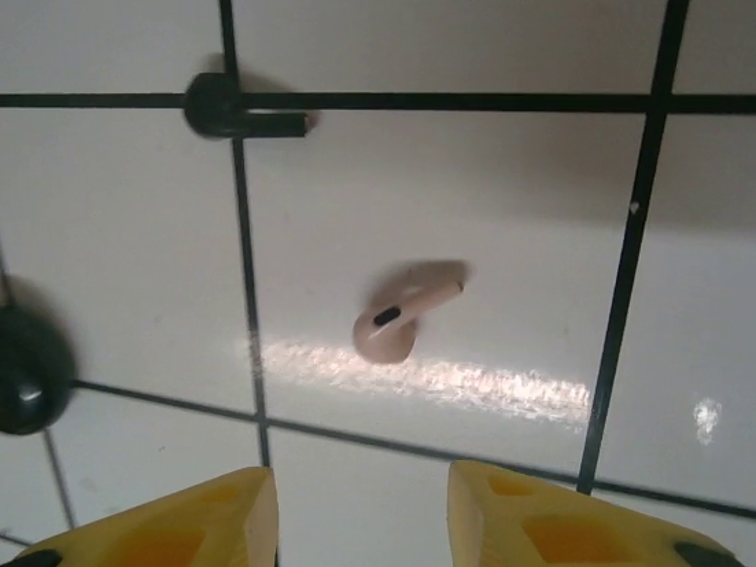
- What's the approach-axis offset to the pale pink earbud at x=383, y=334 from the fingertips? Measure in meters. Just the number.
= 0.054
